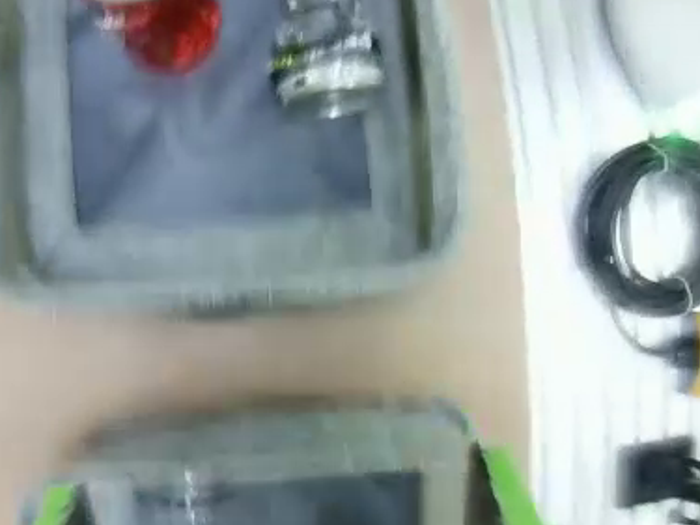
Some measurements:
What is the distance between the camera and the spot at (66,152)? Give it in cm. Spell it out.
Thirty-four centimetres

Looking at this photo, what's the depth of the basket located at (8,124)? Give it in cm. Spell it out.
Thirty-one centimetres

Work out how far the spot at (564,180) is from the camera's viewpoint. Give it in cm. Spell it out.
Fifty-four centimetres

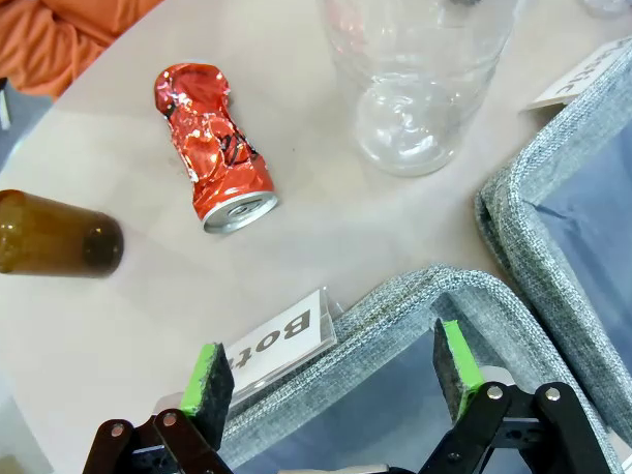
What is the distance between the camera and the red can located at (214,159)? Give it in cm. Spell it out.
Twenty-two centimetres

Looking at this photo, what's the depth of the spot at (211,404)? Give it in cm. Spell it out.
Eleven centimetres

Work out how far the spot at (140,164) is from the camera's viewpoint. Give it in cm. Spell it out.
Twenty-eight centimetres

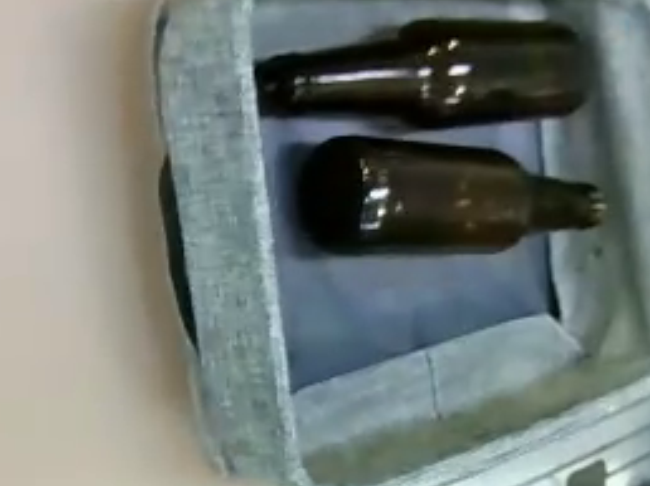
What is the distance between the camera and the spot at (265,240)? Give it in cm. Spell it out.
Thirty-three centimetres

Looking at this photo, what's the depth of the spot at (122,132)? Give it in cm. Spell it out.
Thirty-eight centimetres

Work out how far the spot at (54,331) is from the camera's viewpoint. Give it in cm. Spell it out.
Thirty-seven centimetres

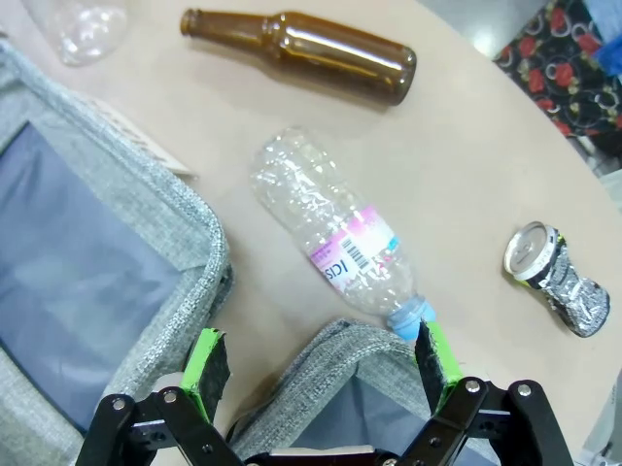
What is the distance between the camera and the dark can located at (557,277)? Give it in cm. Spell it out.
Twenty-five centimetres

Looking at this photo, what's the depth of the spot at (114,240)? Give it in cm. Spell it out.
Twenty-four centimetres

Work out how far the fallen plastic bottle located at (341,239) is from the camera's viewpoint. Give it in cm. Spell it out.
Twenty-two centimetres

